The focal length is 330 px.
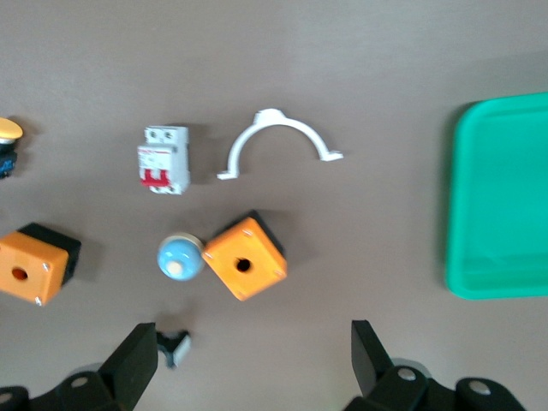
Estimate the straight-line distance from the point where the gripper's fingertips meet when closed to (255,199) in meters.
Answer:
0.291

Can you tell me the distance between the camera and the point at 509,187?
0.420 meters

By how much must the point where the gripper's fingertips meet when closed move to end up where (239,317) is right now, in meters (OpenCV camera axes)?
(-0.047, 0.113, 0.355)

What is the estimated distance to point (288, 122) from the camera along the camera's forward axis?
39.5 centimetres

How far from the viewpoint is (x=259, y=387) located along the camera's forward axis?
570 millimetres

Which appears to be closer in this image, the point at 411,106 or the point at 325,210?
the point at 411,106

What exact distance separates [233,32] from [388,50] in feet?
0.580

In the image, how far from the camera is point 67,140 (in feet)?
1.416

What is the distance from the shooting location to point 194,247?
454 millimetres

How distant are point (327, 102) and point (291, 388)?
1.546 ft

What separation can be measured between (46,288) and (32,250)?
56 millimetres

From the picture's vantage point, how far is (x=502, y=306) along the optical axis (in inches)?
19.07

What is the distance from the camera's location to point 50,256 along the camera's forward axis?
0.444 metres

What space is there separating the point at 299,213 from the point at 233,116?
0.502 ft

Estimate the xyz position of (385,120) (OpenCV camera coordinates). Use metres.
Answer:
(0.132, -0.105, 0.399)

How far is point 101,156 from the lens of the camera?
1.432ft

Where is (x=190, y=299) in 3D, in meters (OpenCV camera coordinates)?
(-0.132, 0.143, 0.511)

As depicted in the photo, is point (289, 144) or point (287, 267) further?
point (287, 267)

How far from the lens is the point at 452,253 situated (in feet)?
1.406

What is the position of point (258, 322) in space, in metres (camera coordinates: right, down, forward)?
(-0.028, 0.182, 0.520)

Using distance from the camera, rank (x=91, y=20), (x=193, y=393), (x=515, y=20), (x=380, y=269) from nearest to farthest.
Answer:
1. (x=515, y=20)
2. (x=91, y=20)
3. (x=380, y=269)
4. (x=193, y=393)

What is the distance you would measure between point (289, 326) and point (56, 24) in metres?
0.505

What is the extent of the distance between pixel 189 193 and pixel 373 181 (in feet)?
0.802

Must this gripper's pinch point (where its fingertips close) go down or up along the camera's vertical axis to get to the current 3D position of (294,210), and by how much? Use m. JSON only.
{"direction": "up", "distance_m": 0.055}

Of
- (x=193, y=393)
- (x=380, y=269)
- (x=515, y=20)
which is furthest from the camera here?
(x=193, y=393)

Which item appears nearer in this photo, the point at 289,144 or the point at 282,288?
the point at 289,144

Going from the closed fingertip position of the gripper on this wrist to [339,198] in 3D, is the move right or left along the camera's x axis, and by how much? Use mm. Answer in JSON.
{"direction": "right", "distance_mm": 94}
